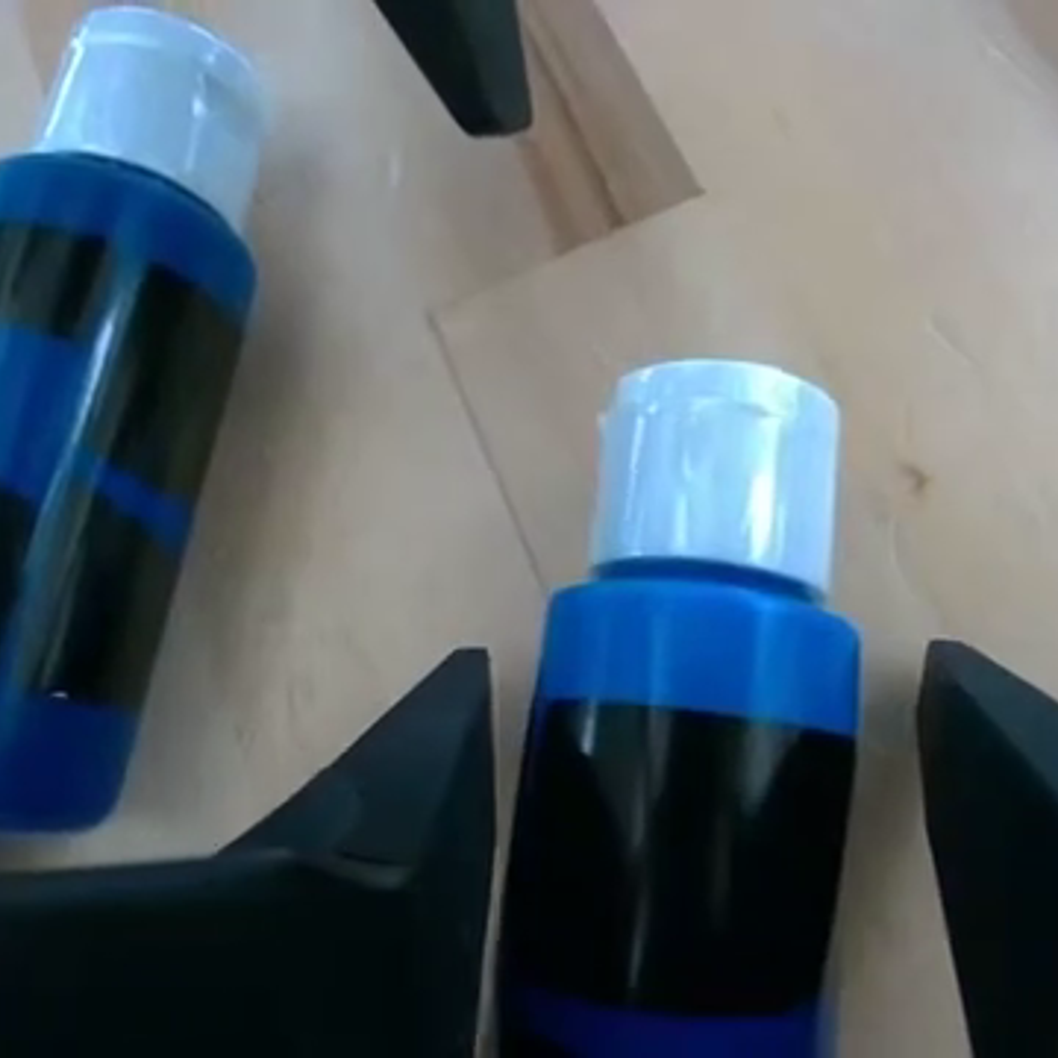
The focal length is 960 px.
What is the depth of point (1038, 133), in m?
0.135
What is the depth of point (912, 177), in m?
0.135
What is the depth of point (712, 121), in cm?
14.1
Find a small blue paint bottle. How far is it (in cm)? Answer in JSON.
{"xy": [689, 759], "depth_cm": 8.7}
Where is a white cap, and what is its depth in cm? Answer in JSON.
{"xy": [721, 430], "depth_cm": 9.7}
